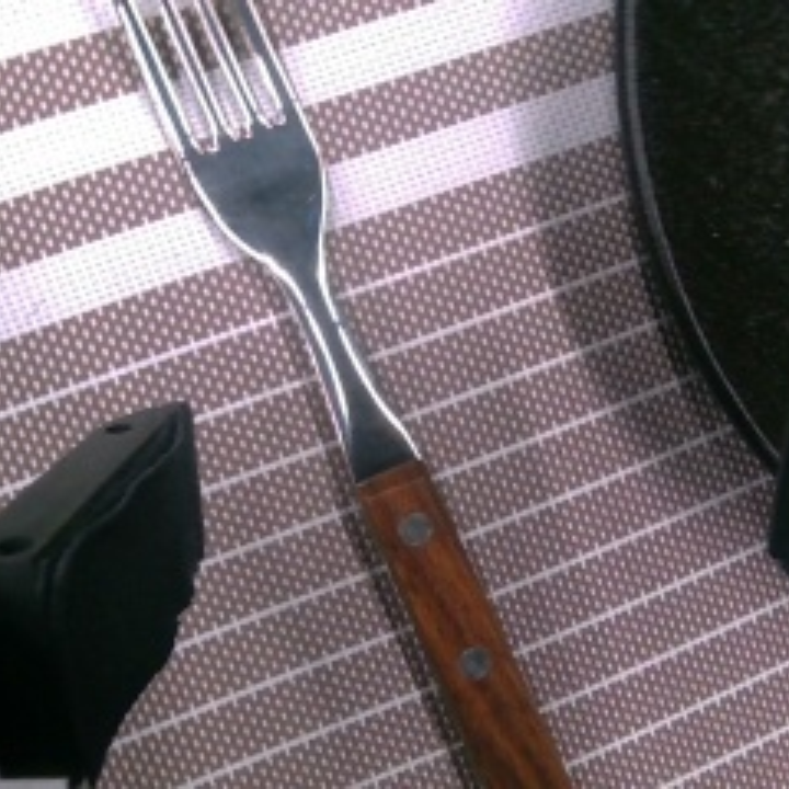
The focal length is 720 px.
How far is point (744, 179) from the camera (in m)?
0.13
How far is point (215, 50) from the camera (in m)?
0.13
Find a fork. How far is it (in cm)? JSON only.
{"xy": [231, 123], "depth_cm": 12.8}
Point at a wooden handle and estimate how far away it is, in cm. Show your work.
Pixel: (507, 744)
Edges: (425, 650), (497, 618)
Span in pixels = √((497 − 425)² + (650 − 618)²) = 79 px
Actual span ≈ 1.4 cm
Depth = focal length × actual span ÷ span in pixels = 720 × 1.4 ÷ 79 = 12.8 cm
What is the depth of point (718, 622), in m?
0.14
